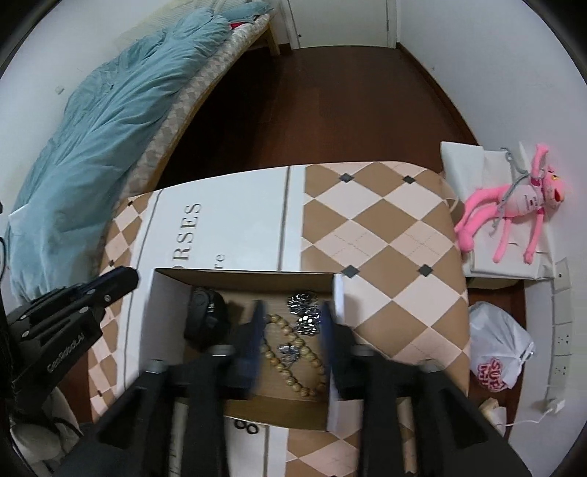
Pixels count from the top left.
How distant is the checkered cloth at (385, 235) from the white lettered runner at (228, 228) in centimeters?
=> 18.9 cm
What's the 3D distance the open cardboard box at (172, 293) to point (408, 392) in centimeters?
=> 23.1 cm
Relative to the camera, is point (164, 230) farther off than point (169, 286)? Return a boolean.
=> true
